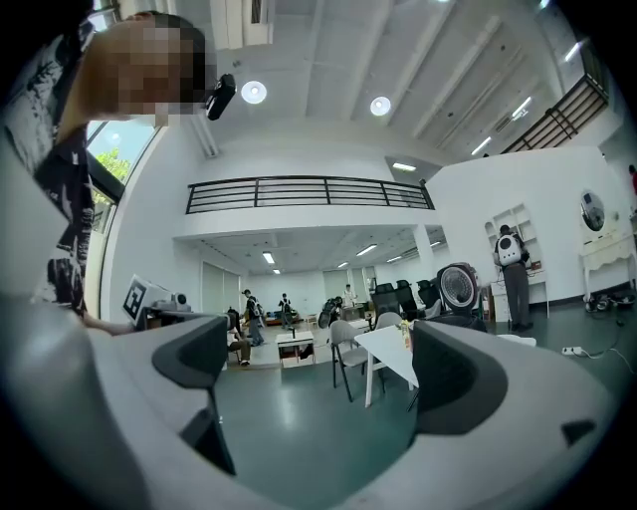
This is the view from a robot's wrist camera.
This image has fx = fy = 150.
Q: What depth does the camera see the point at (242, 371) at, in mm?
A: Approx. 2042 mm
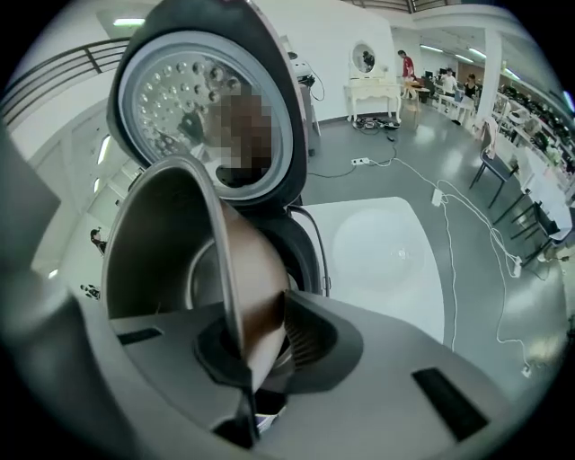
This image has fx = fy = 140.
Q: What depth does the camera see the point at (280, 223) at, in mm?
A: Approx. 223 mm
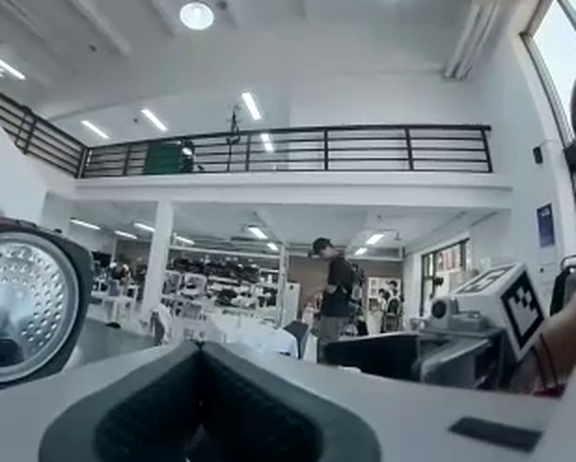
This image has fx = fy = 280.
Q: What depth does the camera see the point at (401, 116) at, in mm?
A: Approx. 4684 mm
